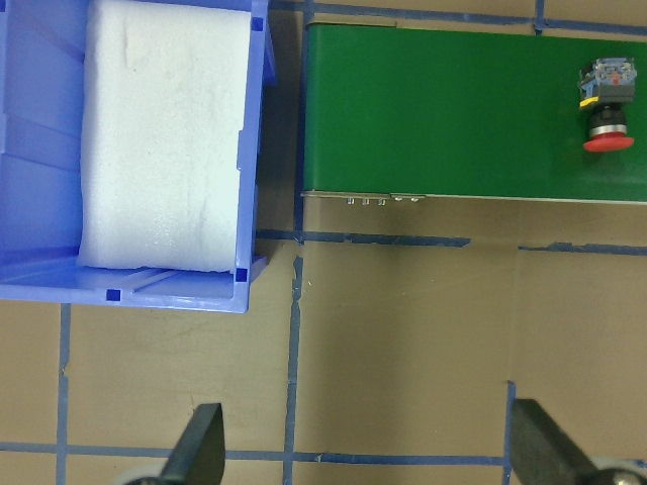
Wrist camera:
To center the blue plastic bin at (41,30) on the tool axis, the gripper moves 25.0 centimeters left and 20.7 centimeters up.
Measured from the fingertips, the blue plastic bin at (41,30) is 40.9 centimeters away.
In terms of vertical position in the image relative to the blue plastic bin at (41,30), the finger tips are further down.
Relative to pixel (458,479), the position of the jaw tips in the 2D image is higher.
